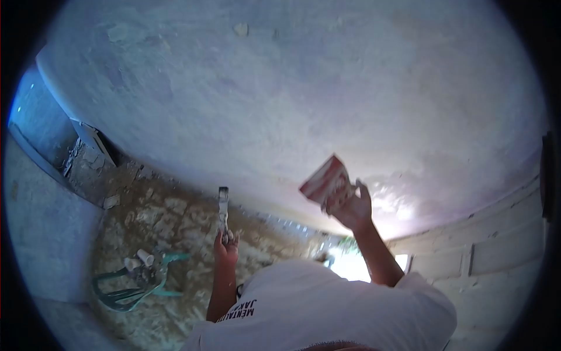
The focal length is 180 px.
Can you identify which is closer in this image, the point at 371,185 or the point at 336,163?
the point at 336,163

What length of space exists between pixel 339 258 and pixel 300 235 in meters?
0.409

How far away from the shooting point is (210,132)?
0.636m

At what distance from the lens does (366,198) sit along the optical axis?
0.413m

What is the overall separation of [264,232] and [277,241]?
13.6cm

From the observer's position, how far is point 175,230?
140.4cm

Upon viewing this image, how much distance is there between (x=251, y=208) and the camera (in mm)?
1463

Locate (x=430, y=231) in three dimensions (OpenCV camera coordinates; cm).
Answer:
(94.1, 34.6, 79.0)

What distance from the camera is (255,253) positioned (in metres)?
1.369

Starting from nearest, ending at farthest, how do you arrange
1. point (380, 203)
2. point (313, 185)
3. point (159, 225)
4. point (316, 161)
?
point (313, 185), point (316, 161), point (380, 203), point (159, 225)

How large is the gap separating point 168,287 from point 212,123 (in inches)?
59.78

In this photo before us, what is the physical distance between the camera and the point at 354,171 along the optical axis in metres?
0.571

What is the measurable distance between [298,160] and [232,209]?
102.6cm

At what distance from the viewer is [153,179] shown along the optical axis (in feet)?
5.257

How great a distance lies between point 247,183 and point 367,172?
666 mm

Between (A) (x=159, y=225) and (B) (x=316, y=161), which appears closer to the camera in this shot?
(B) (x=316, y=161)

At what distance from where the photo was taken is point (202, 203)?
5.089 ft

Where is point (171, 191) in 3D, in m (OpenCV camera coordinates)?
(-1.101, 0.152, 1.574)

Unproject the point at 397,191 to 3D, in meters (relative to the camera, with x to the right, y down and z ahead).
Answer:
(0.447, 0.056, 0.583)

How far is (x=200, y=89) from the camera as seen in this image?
1.409 ft

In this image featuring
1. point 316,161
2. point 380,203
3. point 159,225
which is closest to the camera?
point 316,161

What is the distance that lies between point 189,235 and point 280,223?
829 mm
